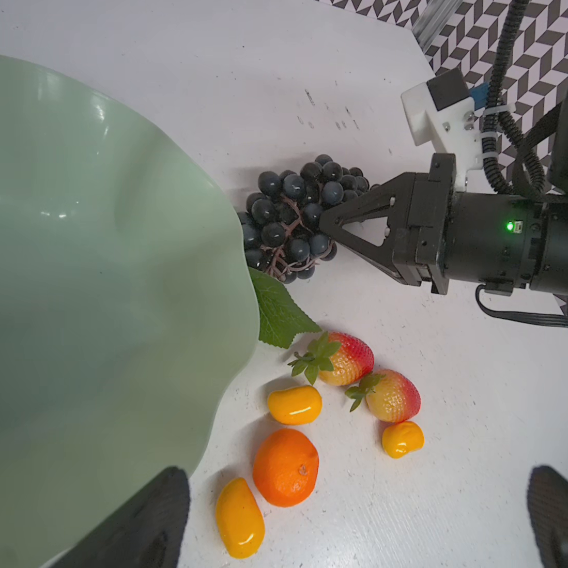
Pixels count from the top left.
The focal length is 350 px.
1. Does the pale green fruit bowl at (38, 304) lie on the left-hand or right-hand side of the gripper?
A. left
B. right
A
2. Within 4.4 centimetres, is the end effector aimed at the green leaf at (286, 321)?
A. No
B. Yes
A
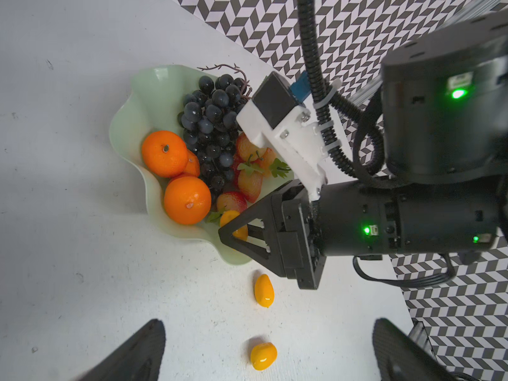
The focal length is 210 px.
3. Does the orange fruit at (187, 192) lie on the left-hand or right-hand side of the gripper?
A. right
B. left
B
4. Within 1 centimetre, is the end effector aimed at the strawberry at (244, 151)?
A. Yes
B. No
B
